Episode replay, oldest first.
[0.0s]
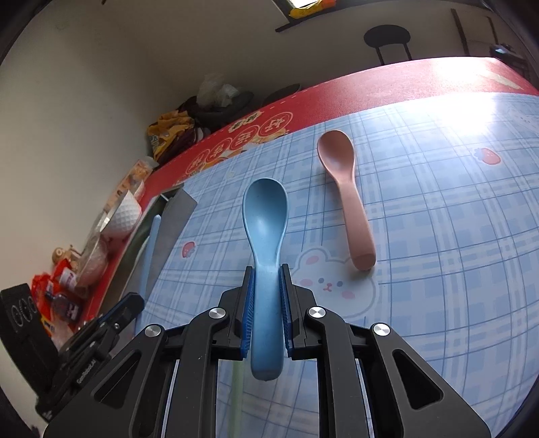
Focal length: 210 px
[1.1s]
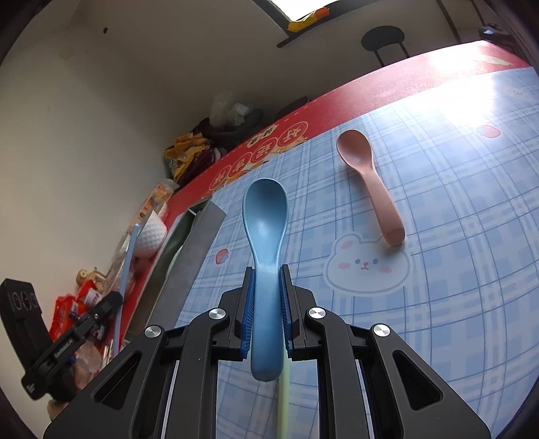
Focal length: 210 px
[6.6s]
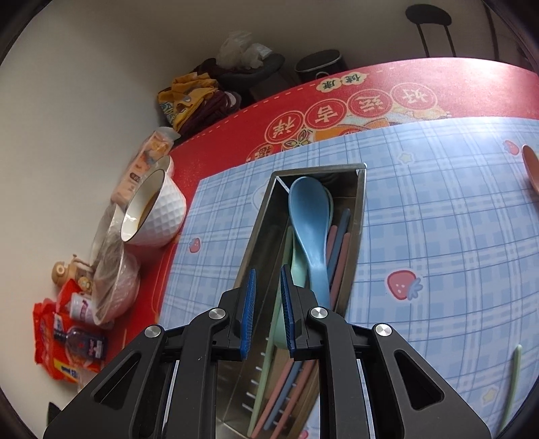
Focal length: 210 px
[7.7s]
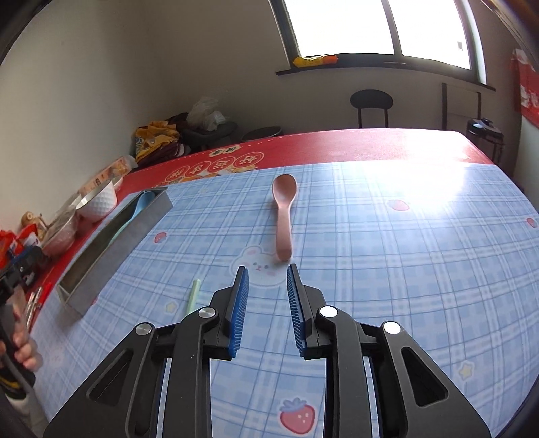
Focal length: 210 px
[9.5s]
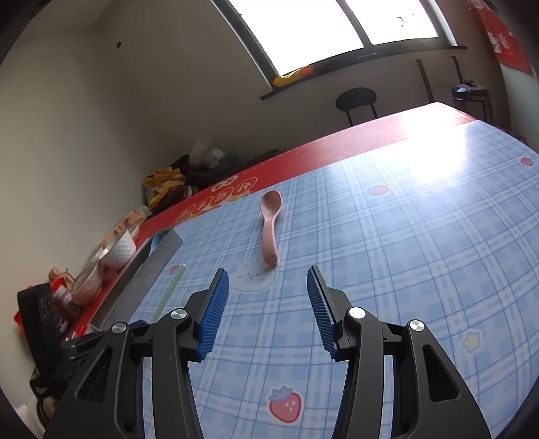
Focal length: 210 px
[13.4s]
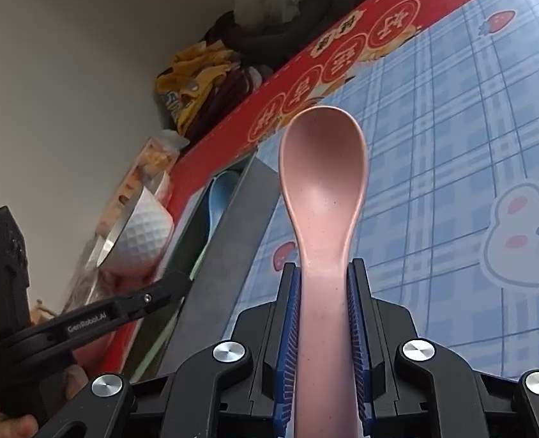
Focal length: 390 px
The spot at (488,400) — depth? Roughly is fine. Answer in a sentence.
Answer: The distance from the camera to the spot at (488,400) is 66 mm.
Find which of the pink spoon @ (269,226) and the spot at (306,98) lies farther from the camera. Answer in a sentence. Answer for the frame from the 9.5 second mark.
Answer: Between the spot at (306,98) and the pink spoon @ (269,226), the one that lies farther from the camera is the spot at (306,98).
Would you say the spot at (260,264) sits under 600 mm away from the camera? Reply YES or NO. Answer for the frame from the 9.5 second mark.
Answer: YES
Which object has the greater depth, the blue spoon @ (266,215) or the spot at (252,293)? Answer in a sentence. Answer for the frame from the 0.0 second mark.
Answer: From the camera's viewpoint, the farther of the blue spoon @ (266,215) and the spot at (252,293) is the blue spoon @ (266,215).
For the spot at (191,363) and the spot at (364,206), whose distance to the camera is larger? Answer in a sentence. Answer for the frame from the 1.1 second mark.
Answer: Between the spot at (364,206) and the spot at (191,363), the one that lies farther from the camera is the spot at (364,206).
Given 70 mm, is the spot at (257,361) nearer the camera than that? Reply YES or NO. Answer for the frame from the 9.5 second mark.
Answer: NO
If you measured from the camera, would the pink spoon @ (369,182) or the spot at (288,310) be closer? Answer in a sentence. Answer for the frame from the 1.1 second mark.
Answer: Of the pink spoon @ (369,182) and the spot at (288,310), the lower depth value goes to the spot at (288,310).
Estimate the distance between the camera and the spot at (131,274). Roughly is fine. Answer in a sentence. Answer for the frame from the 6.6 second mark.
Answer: Seen from the camera, the spot at (131,274) lies at a depth of 305 mm.
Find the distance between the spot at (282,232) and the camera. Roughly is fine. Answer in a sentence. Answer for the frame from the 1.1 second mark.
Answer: The spot at (282,232) lies at roughly 147 mm from the camera.
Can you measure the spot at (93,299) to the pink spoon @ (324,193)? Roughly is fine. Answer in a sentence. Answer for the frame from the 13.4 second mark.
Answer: The straight-line distance between the spot at (93,299) and the pink spoon @ (324,193) is 491 mm.
